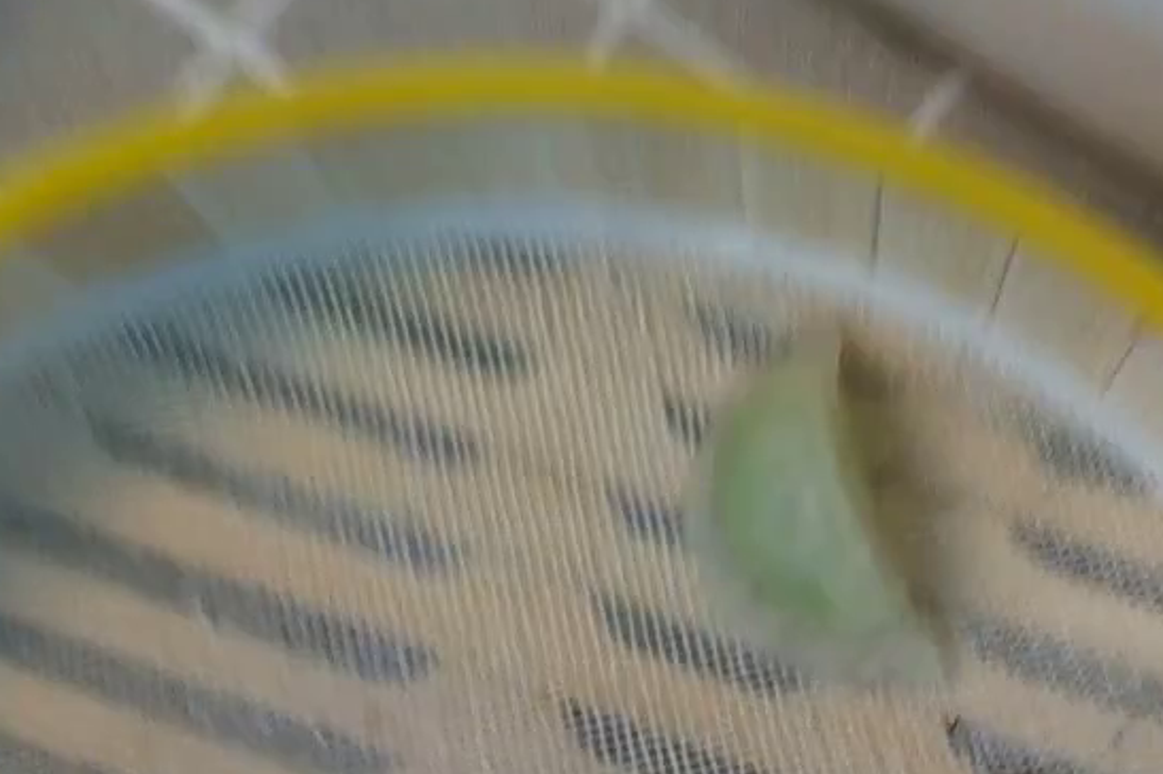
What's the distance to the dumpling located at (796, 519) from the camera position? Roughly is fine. 11 inches
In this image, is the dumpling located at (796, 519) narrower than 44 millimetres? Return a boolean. true
